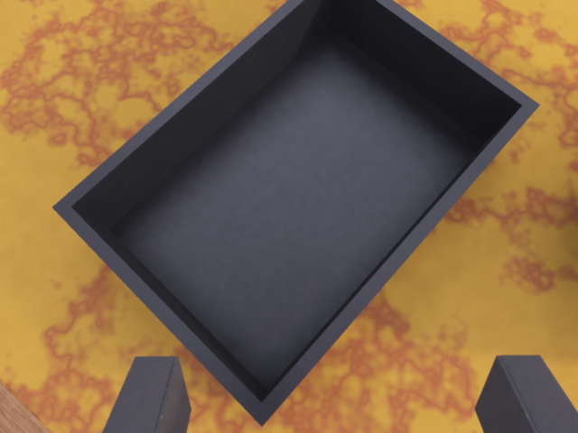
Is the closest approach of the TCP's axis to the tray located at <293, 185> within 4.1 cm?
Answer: Yes.
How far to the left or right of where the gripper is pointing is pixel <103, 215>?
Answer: 10.9 cm to the left.
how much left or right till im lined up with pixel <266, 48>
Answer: 2.4 cm to the left.
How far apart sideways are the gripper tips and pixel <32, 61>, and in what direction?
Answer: 17.6 cm to the left.
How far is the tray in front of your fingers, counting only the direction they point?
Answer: 14.6 cm.
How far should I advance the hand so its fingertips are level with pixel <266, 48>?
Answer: 18.0 cm.
